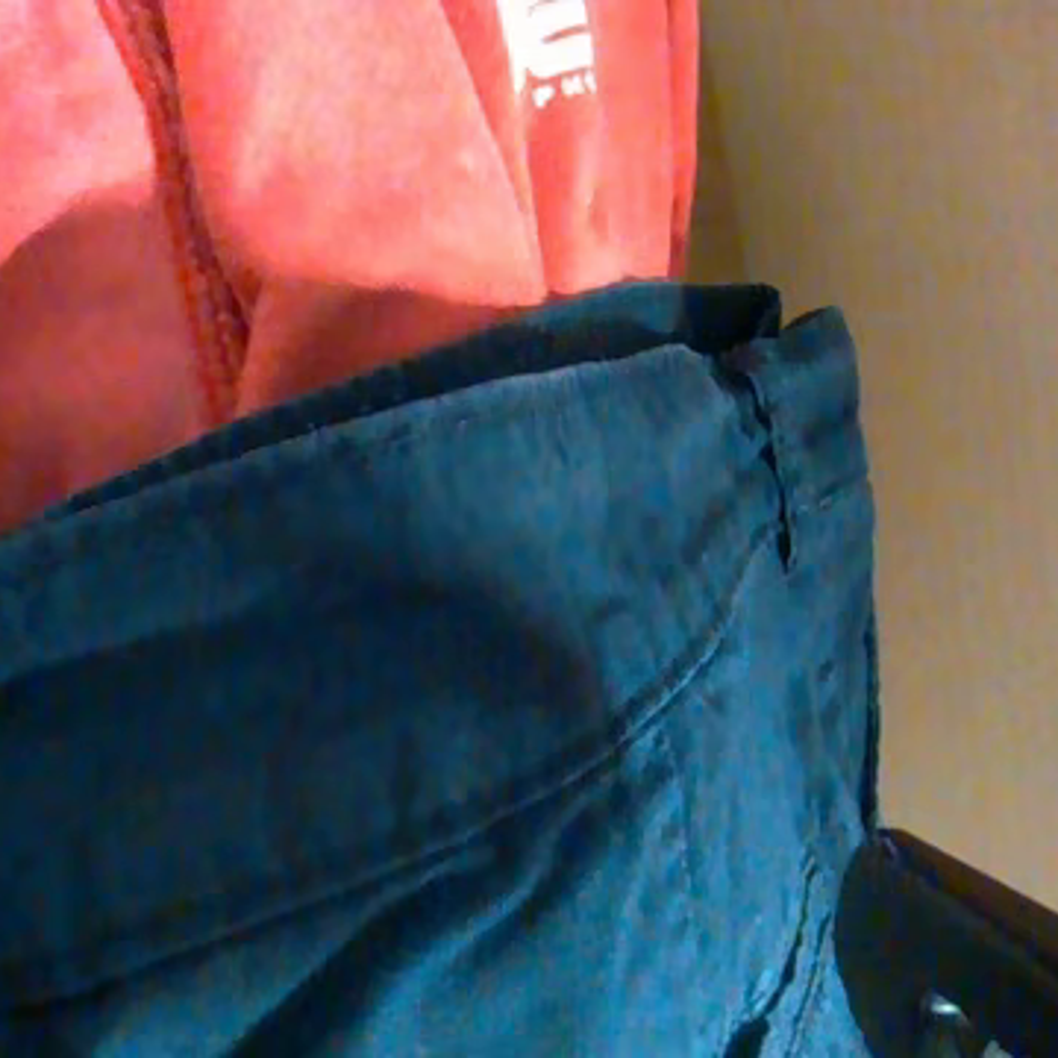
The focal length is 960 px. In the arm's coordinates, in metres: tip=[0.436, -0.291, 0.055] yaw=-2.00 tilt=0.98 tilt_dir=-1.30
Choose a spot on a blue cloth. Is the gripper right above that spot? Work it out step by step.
Blue cloth: pixel (377, 724)
Going straight down, the gripper lands at: (410, 876)
Error right in the image ≈ -0.005 m
Error up in the image ≈ 0.015 m
Image right, in the arm's axes = (cos(yaw), sin(yaw)) = (cos(-2.00), sin(-2.00)) = (-0.416, -0.909)
Image up, in the arm's axes = (-sin(yaw), cos(yaw)) = (0.909, -0.416)
Move = error right · image right + error up · image up = -0.005 · (-0.416, -0.909) + 0.015 · (0.909, -0.416) = (0.016, -0.002) m
Goal = tip + move = (0.436, -0.291) + (0.016, -0.002) = (0.452, -0.293) m
Distance to move = √(0.016² + (-0.002)²) = 0.016 m
Lined up (within 0.02 m)? 0.016 < 0.02, so yes
